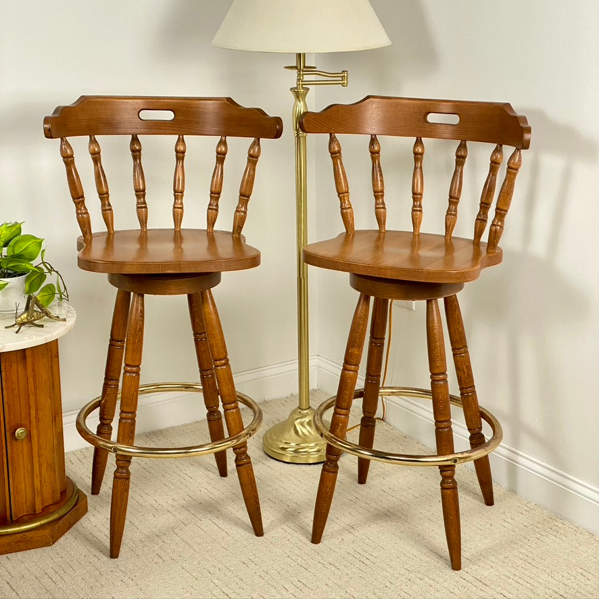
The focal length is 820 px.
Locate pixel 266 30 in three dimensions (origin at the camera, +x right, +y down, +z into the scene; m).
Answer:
(-0.08, -0.66, 2.02)

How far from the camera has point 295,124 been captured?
2.22 metres

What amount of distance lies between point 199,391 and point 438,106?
0.96 meters

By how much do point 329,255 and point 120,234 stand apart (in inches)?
23.7

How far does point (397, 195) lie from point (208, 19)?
777 mm

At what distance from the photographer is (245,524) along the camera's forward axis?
206cm

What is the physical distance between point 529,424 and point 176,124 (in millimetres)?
1199

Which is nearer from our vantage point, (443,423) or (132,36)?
(443,423)

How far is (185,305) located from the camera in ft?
8.55

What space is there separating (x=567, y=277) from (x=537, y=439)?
1.46 ft

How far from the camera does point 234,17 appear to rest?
2.08 m

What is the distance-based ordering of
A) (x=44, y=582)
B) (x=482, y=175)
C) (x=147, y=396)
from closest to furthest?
(x=44, y=582) → (x=482, y=175) → (x=147, y=396)

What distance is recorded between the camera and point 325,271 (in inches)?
112

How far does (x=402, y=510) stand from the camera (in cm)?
212

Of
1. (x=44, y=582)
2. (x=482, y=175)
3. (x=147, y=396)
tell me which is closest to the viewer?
(x=44, y=582)

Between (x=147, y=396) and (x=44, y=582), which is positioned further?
(x=147, y=396)

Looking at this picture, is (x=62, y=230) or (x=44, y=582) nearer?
(x=44, y=582)

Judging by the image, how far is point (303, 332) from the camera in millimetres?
2381

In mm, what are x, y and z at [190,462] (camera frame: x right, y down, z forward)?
(-317, 475, 2389)

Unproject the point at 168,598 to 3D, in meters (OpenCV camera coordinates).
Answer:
(-0.28, 0.64, 1.75)

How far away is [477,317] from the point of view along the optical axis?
225 cm

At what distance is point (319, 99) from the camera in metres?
2.72

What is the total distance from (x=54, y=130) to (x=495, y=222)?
104 centimetres
